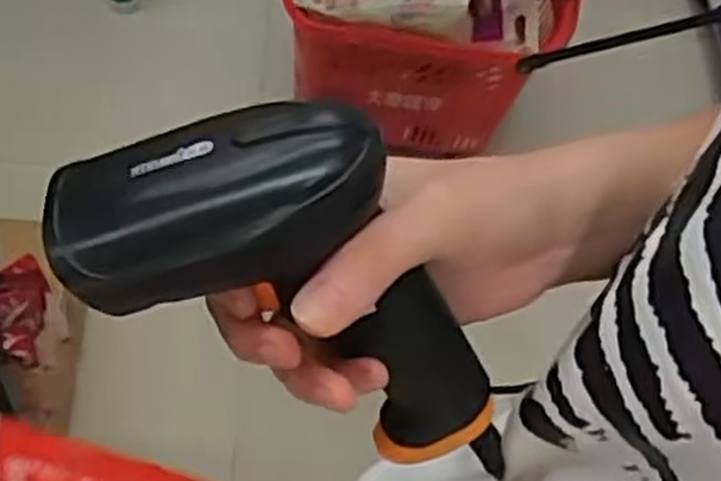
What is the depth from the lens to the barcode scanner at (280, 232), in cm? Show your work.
Edge pixels: (42, 206), (500, 440)
Actual size parallel to the image plane ≈ 16.7 cm
Apparent size = √((500 − 42)² + (440 − 206)²) = 514 px
Focal length ≈ 950 px
Distance = focal length × actual size / apparent size = 950 × 16.7 / 514 = 30.9 cm
